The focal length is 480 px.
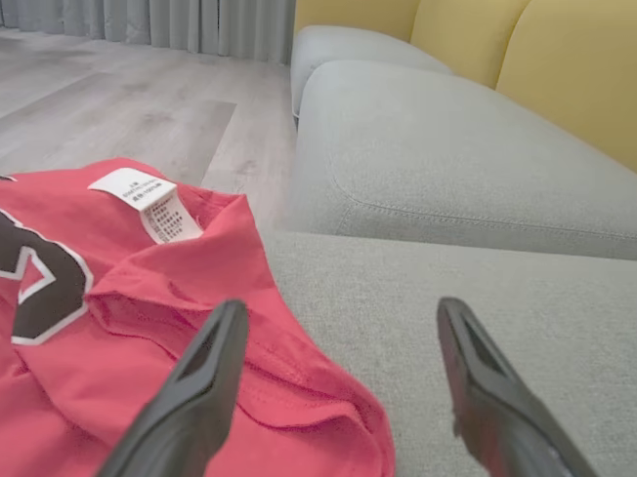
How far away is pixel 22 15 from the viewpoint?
3268 mm

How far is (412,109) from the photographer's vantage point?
86.4 cm

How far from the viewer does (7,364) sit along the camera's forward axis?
16.6cm

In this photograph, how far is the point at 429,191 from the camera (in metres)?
0.563

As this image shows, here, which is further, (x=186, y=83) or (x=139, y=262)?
(x=186, y=83)

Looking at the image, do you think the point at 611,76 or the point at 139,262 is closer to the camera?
the point at 139,262

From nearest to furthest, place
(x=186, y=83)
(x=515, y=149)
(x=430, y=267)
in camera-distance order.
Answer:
(x=430, y=267) → (x=515, y=149) → (x=186, y=83)

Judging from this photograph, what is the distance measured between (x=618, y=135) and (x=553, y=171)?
1.358 feet

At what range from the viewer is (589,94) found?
104.6 centimetres

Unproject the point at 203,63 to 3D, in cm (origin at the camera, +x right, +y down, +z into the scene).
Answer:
(-70.2, -107.5, 305.7)

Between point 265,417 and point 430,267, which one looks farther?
point 430,267

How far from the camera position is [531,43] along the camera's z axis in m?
1.349

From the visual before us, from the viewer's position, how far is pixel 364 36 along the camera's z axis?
2195 mm

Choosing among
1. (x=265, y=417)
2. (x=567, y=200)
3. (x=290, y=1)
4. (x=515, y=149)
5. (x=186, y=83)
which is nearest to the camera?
(x=265, y=417)

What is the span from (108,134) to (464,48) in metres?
1.302

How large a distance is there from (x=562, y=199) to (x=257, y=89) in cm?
224.0

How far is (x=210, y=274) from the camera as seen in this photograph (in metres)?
0.226

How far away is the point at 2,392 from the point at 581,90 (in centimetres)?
122.3

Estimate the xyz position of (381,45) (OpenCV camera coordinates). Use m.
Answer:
(0.262, -0.792, 2.009)

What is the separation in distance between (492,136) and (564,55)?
0.604 m

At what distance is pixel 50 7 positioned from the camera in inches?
128.67

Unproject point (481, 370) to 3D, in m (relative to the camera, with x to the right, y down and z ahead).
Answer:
(0.029, 0.023, 0.082)

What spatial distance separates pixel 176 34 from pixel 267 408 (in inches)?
143.35
